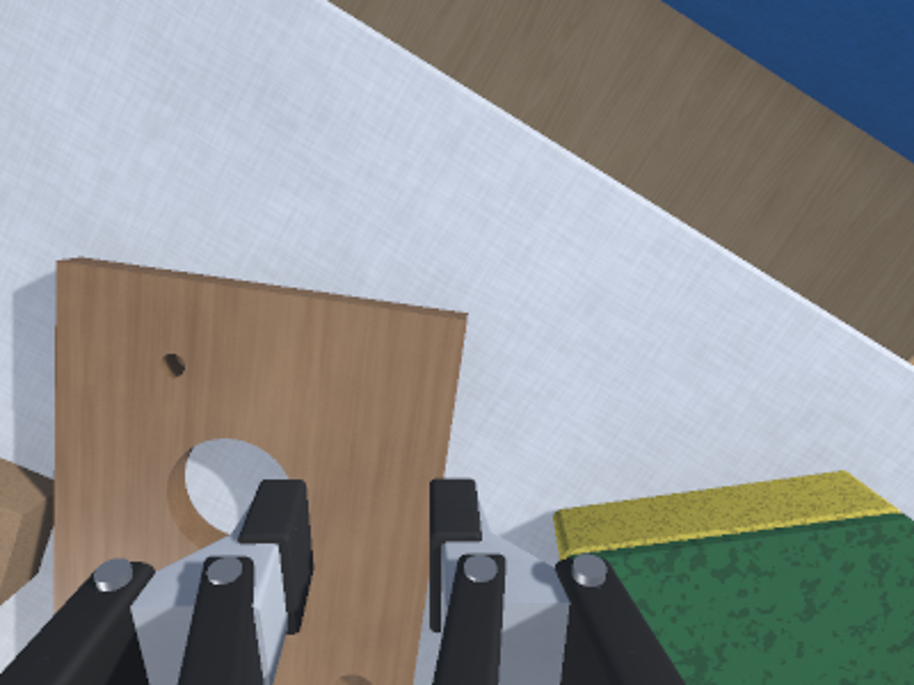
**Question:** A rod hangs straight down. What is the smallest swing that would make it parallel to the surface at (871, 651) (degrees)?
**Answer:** Around 90 deg

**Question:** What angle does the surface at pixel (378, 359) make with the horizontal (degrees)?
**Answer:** Around 0 deg

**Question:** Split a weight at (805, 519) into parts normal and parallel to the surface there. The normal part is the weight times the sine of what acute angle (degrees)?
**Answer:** Around 1 deg

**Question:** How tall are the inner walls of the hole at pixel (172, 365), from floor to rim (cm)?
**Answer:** Around 1.2cm

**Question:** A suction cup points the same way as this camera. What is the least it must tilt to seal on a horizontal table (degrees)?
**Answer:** Around 13 deg

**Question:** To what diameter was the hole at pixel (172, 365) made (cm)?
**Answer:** Around 0.8cm

